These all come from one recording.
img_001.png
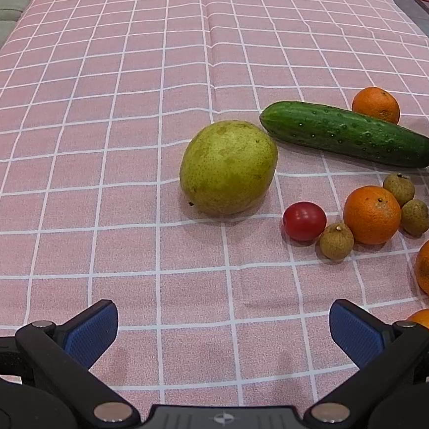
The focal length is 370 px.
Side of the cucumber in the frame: right.
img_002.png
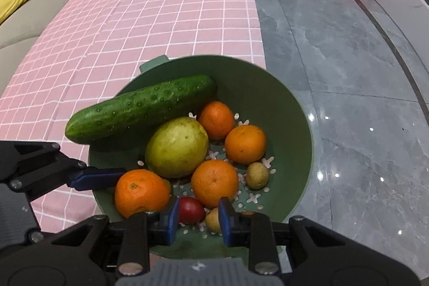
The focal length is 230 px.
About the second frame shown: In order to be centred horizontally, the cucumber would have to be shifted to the right.
